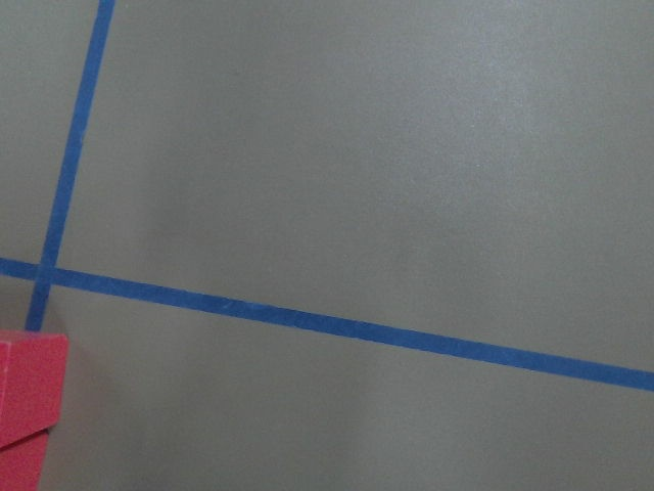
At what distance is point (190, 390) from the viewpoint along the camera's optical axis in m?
0.27

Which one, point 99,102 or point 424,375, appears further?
point 99,102

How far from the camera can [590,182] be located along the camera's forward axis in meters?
0.27

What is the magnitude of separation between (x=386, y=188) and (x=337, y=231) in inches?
1.50

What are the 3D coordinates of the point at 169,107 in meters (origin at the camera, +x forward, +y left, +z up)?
(0.287, 0.096, 0.083)

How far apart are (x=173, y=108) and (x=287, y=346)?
158mm

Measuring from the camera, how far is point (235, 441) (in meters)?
0.26

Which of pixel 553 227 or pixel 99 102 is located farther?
pixel 99 102

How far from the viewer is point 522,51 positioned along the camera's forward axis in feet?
0.92

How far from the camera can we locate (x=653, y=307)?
260 mm

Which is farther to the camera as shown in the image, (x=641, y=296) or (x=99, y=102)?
(x=99, y=102)

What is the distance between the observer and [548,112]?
27.6cm

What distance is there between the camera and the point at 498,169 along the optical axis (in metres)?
0.27

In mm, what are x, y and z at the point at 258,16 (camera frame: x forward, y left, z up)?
(291, 43, 140)

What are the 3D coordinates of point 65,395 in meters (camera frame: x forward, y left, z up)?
(0.269, 0.150, -0.087)

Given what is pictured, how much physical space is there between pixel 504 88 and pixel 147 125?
215mm

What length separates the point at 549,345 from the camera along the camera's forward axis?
0.26m

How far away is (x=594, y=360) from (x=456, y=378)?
7.6 centimetres

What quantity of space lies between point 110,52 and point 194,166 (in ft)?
0.30

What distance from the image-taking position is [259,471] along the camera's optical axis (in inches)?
10.22

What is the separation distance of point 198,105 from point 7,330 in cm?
17.1
